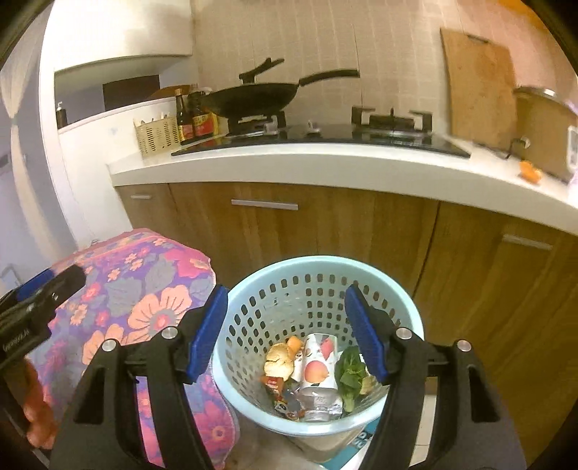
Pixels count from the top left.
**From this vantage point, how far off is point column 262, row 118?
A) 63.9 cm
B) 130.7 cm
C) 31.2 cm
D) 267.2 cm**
A) 63.9 cm

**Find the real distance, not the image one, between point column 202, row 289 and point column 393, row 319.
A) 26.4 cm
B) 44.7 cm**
A) 26.4 cm

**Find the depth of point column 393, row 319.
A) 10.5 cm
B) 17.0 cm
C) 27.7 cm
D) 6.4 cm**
C) 27.7 cm

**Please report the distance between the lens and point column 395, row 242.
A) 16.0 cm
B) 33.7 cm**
B) 33.7 cm

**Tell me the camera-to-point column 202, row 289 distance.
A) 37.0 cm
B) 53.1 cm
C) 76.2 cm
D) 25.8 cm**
D) 25.8 cm

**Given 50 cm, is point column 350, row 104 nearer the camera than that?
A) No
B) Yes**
A) No

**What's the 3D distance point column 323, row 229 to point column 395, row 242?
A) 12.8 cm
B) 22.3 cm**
A) 12.8 cm

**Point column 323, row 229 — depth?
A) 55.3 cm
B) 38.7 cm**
B) 38.7 cm

